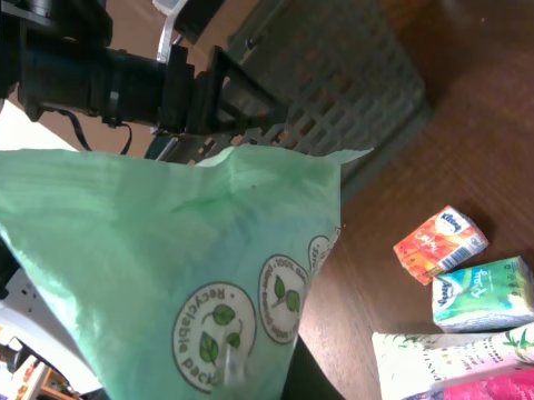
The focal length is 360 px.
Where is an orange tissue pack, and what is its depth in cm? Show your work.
Location: (447, 240)
Endpoints: (406, 268), (473, 222)
Span in pixels = sqrt((473 - 406)^2 + (268 - 222)^2) = 81 px
Physical span: about 7.8 cm
Distance from the camera = focal length * physical span / span in pixels = 360 * 7.8 / 81 = 34.7 cm
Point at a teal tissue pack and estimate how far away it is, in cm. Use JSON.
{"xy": [190, 339], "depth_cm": 6.2}
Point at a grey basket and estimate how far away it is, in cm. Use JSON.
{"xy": [326, 59], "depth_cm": 46.0}
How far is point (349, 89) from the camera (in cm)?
48.3
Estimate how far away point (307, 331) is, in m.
0.476
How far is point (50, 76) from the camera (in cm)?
28.1
